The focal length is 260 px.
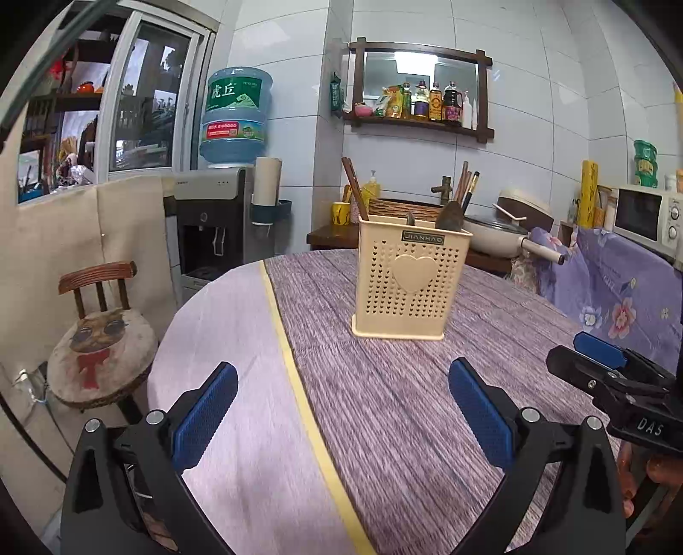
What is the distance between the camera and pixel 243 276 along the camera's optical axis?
513mm

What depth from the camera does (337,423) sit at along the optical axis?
0.699 feet

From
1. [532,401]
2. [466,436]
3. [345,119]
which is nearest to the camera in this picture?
[466,436]

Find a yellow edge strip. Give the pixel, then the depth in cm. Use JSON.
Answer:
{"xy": [296, 382], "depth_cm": 25.9}

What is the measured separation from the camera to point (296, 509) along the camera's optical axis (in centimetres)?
13.1

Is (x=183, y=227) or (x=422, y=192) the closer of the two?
(x=183, y=227)

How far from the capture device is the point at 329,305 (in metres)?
0.432

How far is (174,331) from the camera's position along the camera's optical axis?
313 mm

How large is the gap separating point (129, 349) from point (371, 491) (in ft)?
1.718

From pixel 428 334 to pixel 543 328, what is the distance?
0.878 ft

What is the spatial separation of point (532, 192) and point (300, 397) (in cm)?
148.9

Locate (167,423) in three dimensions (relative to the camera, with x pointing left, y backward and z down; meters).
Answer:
(0.055, -0.061, 0.043)

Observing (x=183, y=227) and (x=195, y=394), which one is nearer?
(x=195, y=394)

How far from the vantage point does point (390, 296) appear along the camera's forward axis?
0.331 meters

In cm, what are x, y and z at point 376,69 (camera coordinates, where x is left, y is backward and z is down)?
(-18.5, -104.6, -117.2)

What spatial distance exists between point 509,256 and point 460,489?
36.21 inches

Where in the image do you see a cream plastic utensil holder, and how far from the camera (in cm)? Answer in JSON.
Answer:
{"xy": [408, 280], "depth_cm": 31.6}

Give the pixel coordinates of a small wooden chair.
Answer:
(100, 337)

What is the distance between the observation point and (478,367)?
29.3cm

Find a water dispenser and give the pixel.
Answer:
[214, 222]

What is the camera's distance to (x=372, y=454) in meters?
0.182
